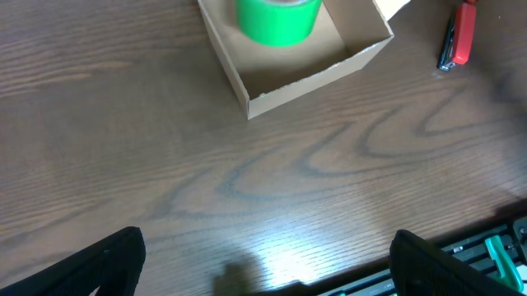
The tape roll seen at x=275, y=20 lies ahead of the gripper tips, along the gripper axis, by 21 cm.
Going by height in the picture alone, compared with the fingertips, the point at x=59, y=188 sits higher.
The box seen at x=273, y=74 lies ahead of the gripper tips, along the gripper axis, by 34 cm.
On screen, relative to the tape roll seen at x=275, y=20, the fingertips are lower.
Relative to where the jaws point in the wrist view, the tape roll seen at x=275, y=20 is 7 cm up.
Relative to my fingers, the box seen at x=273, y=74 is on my right.
